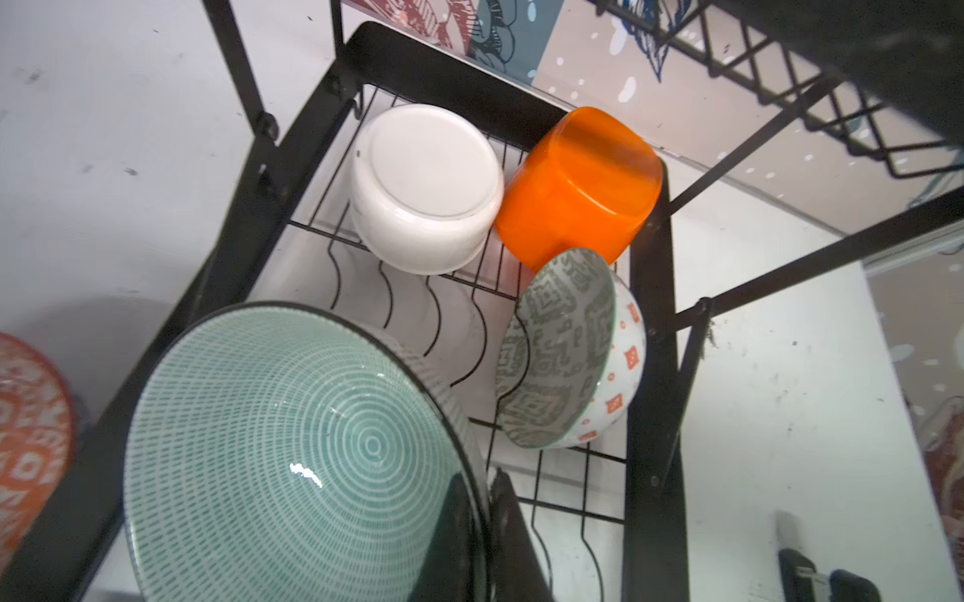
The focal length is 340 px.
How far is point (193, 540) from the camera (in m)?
0.110
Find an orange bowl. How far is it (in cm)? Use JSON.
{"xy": [579, 182], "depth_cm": 21.9}
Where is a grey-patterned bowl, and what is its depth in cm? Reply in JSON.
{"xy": [563, 350], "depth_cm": 25.6}
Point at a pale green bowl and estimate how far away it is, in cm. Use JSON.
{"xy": [292, 448], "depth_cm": 13.0}
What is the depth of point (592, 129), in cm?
24.0
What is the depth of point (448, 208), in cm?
21.4
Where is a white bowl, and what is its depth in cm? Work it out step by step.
Pixel: (422, 182)
Edges: (350, 184), (503, 195)
Size in pixels = sqrt((503 - 350)^2 + (195 - 184)^2) = 153 px
Real size: about 9.8 cm
Depth = focal length * real size / size in pixels = 340 * 9.8 / 153 = 21.8 cm
